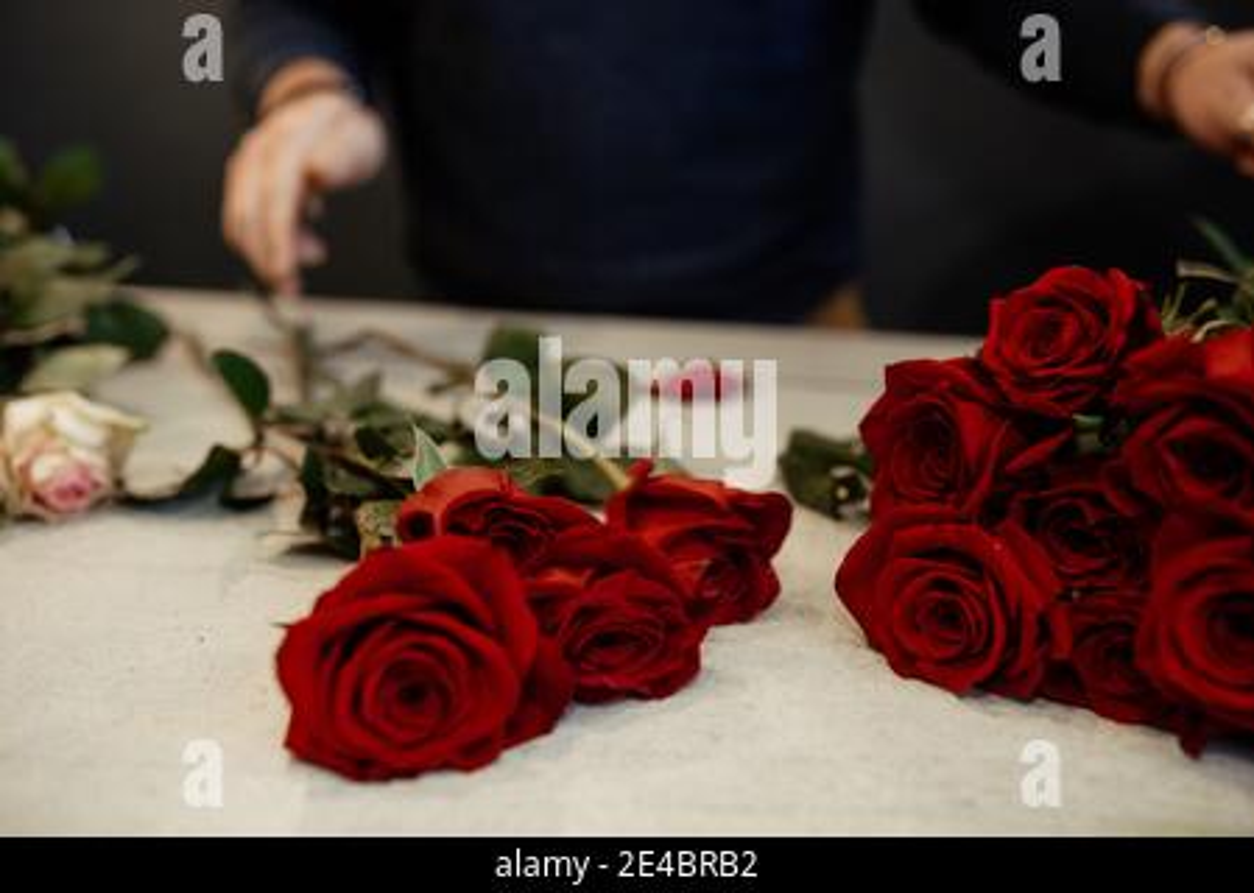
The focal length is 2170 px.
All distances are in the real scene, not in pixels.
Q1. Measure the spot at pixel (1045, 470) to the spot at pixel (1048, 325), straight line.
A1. 4.3 centimeters

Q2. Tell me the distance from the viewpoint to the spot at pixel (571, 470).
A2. 72.5 centimeters

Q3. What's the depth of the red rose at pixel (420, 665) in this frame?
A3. 58.5 centimeters

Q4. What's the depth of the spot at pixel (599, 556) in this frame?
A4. 62.1 centimeters

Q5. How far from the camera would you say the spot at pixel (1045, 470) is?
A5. 63.6 centimeters

